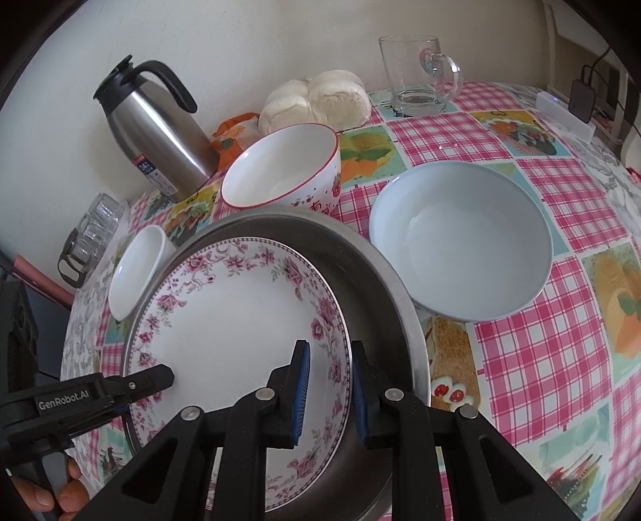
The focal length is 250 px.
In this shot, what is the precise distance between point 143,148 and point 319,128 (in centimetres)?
27.7

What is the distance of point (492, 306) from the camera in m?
0.107

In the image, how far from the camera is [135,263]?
0.241m

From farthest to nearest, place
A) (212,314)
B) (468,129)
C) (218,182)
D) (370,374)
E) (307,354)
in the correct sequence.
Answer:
1. (218,182)
2. (468,129)
3. (212,314)
4. (307,354)
5. (370,374)

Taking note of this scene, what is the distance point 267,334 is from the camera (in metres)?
0.149

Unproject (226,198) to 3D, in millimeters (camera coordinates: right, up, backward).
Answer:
(-84, 71, -191)

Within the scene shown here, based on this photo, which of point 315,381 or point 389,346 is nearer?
point 389,346

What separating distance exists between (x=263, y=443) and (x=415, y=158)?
262 millimetres

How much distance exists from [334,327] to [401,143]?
0.752ft

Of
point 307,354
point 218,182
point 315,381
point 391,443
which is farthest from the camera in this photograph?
point 218,182

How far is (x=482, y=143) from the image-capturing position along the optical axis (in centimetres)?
20.2

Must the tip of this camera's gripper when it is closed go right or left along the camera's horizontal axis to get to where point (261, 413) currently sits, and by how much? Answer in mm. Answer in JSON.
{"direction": "left", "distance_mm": 21}

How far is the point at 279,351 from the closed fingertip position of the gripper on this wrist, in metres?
0.031

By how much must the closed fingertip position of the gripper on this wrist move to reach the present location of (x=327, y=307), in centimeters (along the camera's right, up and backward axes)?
(0.0, 2.3, 0.5)

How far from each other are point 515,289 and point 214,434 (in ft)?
0.505

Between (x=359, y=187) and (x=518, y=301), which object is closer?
(x=518, y=301)

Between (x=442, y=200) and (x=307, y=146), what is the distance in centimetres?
14.5

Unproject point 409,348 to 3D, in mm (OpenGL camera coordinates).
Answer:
(35, -28, -96)

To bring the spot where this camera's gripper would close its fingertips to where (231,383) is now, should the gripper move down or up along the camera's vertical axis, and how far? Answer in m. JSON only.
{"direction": "down", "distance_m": 0.031}

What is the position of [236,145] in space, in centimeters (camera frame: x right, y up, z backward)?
(-12.8, 19.9, -30.1)

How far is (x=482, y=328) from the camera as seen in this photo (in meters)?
0.139

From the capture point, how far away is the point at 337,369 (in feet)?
0.377

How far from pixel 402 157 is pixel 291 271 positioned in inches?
7.13

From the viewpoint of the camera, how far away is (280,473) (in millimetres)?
105

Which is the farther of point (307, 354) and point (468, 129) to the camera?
point (468, 129)

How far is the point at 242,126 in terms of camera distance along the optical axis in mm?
308

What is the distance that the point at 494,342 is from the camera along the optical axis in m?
0.132
